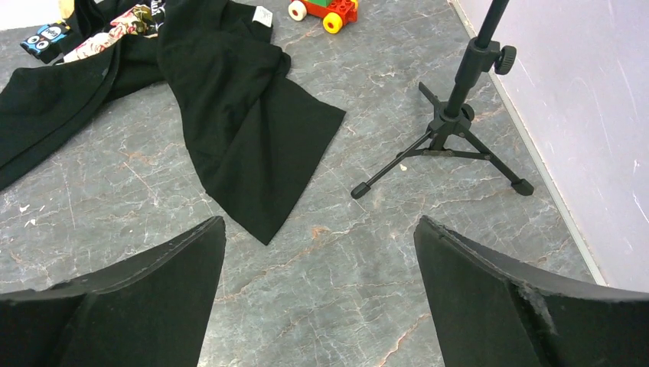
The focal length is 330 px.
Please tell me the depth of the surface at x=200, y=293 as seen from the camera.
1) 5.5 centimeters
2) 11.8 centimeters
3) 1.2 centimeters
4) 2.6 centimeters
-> 2)
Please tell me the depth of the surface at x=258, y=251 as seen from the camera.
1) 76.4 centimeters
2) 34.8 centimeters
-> 2)
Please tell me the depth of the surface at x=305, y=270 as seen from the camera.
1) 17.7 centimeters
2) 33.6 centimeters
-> 2)
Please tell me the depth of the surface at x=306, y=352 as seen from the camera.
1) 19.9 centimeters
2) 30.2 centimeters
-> 2)
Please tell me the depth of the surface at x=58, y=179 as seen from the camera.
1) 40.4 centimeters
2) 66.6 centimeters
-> 1)
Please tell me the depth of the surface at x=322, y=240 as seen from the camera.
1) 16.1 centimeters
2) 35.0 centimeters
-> 2)
